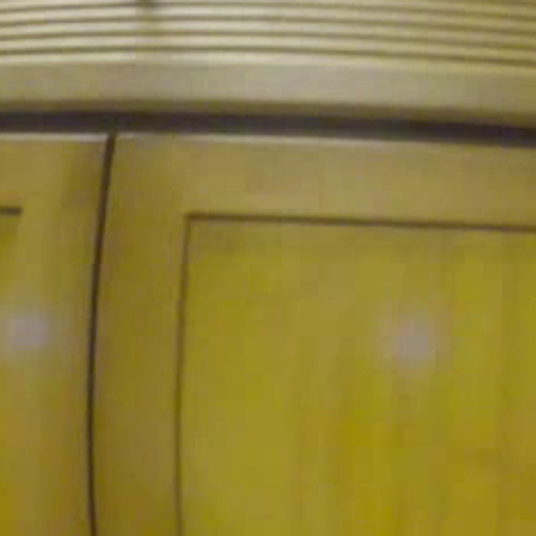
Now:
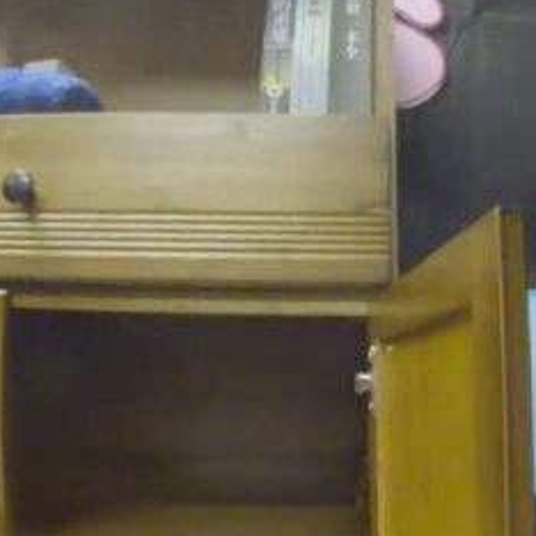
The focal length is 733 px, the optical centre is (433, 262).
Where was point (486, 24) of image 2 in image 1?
out of view
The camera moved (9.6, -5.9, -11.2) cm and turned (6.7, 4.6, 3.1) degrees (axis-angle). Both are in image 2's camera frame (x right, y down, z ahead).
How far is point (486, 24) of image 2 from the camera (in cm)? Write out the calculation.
Same point in image 1: out of view, so can't triangulate
Estimated depth ≈ 108.6 cm
